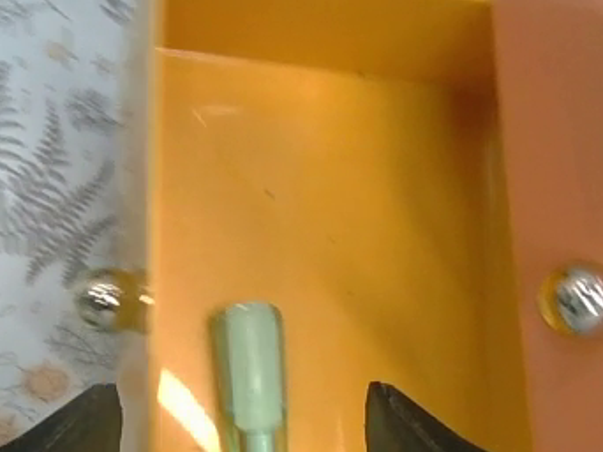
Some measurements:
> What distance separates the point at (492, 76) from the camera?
Approximately 31.3 cm
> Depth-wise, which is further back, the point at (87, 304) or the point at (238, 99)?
The point at (238, 99)
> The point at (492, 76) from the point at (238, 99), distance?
Approximately 11.0 cm
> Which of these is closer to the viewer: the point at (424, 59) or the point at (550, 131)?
The point at (550, 131)
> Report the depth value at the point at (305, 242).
Approximately 29.2 cm
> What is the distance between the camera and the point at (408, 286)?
Approximately 30.7 cm
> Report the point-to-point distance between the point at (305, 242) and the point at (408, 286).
Approximately 5.1 cm
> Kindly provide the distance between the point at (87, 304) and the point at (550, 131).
Approximately 15.6 cm
